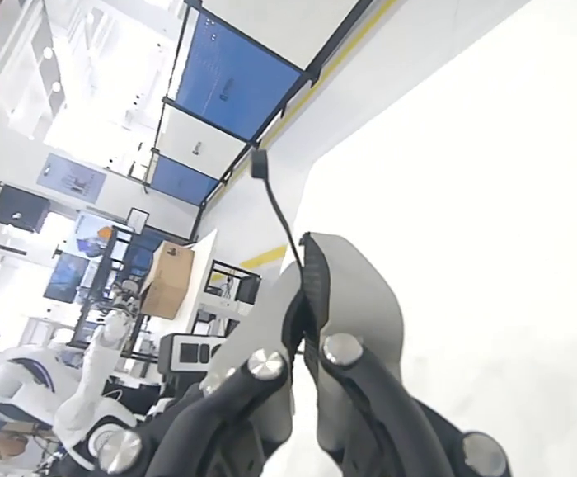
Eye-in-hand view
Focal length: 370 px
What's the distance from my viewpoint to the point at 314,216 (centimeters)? 60.1
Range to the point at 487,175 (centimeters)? 30.2
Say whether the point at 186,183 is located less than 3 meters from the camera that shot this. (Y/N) N.
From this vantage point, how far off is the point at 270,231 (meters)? 2.844
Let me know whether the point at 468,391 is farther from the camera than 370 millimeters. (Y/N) N.
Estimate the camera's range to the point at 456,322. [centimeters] 28.2
